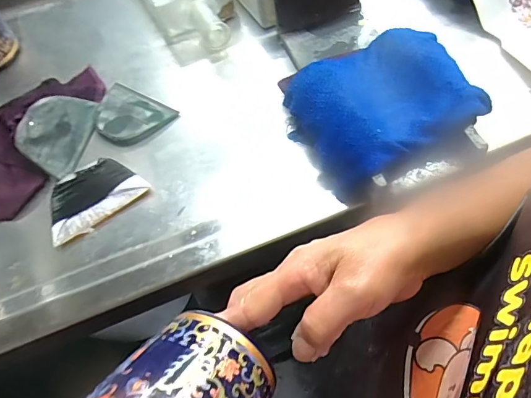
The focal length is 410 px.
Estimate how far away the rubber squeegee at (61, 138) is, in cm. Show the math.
Endpoints: (91, 101), (53, 181)
Physical size ≈ 8.4 cm
Apparent size = √((91 - 53)² + (181 - 101)²) = 89 px
Distance from the camera = focal length × physical size / apparent size = 410 × 8.4 / 89 = 38.7 cm
